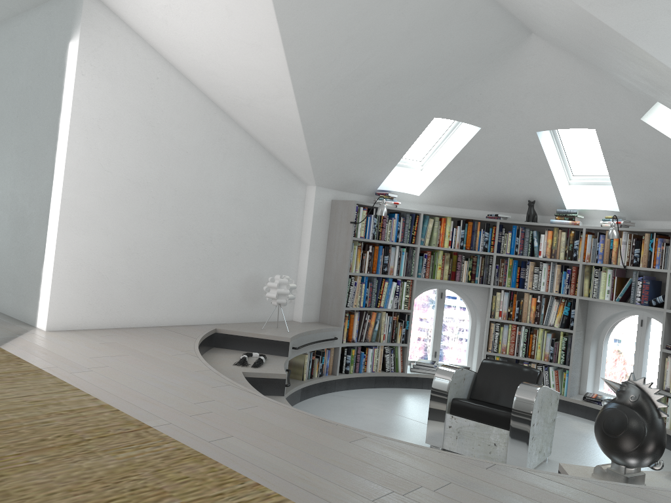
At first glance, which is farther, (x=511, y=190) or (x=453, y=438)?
(x=511, y=190)

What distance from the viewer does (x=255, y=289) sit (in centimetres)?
587

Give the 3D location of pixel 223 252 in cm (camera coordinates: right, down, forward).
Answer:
(-106, 18, 554)

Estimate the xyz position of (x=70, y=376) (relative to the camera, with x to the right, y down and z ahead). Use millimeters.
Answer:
(-1454, 780, 3186)

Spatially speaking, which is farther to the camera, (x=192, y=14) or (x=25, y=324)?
(x=25, y=324)

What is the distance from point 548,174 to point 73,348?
4.97 meters

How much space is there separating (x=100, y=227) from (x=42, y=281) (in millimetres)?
580

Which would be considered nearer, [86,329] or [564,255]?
[86,329]

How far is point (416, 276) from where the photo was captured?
671 cm

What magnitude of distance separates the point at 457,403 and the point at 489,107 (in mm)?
2889

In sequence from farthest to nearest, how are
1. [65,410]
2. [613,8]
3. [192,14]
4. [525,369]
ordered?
[525,369] → [192,14] → [613,8] → [65,410]

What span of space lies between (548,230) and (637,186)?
107 cm

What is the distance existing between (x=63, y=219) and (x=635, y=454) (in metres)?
4.01

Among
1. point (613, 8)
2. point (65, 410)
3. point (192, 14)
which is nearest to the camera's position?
point (65, 410)

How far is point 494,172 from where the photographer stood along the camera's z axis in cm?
653

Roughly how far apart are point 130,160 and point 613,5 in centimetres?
363

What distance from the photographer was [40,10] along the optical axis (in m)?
4.89

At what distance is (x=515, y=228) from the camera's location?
22.1 ft

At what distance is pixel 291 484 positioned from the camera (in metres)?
2.08

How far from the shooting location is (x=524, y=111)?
573 cm

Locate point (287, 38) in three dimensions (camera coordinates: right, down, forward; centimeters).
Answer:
(-34, -138, 409)

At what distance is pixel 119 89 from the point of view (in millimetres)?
4642

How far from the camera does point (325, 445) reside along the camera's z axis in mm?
2529
